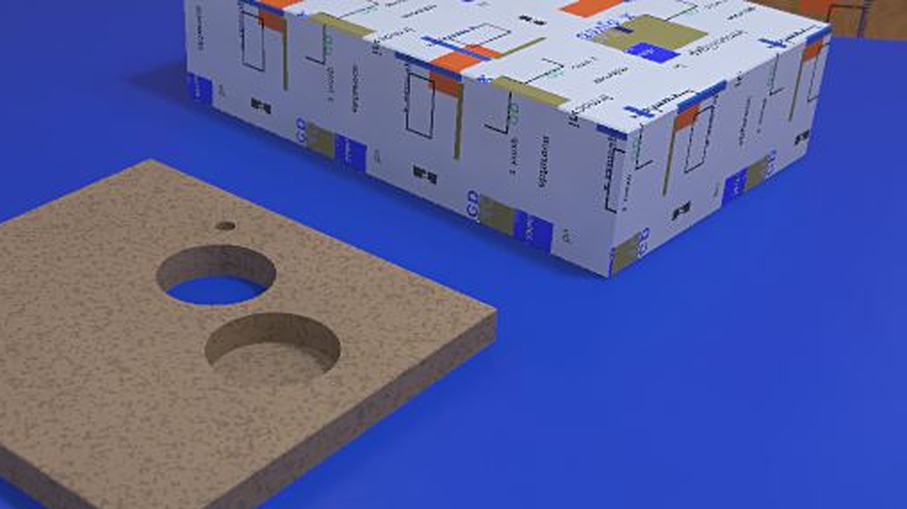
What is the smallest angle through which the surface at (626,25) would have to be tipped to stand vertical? 90°
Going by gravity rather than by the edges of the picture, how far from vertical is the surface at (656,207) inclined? 0°
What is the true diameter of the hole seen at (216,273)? 0.040 m
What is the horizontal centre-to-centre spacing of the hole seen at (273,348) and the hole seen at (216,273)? 0.049 m
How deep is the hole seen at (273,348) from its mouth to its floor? 0.011 m
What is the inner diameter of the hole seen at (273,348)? 0.042 m
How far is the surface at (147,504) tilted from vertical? 90°
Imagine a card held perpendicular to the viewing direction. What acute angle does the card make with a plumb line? 29°
